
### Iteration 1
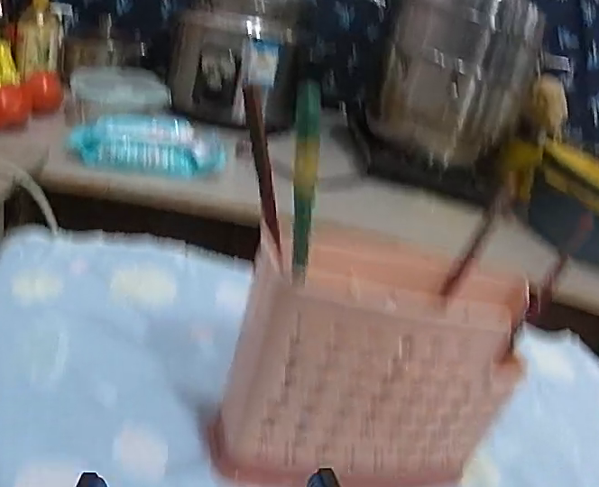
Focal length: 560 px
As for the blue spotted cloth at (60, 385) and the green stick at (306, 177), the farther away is the blue spotted cloth.
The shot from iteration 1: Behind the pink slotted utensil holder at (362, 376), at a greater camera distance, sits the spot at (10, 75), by 56.4 centimetres.
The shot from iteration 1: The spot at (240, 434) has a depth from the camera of 30.3 centimetres.

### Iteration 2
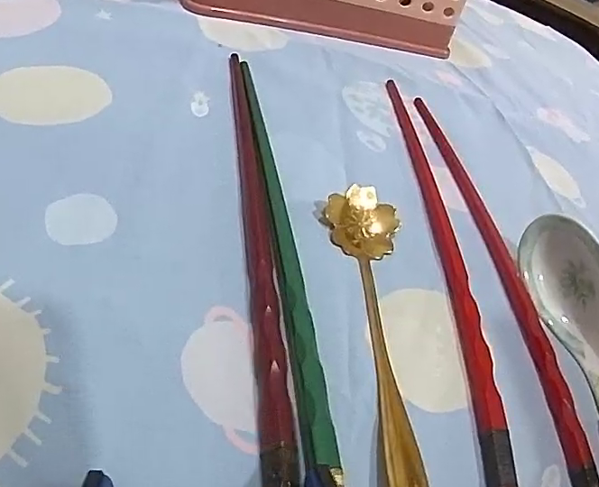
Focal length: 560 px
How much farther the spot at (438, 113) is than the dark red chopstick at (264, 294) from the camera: 12.1 centimetres.
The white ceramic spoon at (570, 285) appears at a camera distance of 19.8 centimetres.
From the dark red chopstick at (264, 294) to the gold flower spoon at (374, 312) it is 3.6 centimetres.
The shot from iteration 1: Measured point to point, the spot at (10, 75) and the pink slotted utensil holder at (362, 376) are 86.1 centimetres apart.
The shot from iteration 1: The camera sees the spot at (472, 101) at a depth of 84.3 centimetres.
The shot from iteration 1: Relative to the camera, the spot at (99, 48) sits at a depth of 99.1 centimetres.
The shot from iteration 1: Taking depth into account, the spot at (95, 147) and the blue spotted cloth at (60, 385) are 41.2 centimetres apart.
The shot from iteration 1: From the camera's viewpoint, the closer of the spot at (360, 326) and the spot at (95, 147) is the spot at (360, 326).
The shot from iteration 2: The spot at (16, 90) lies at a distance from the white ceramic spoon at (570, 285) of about 23.7 centimetres.
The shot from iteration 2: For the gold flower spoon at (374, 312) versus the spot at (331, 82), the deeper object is the spot at (331, 82).
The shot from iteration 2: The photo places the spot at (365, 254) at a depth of 19.1 centimetres.
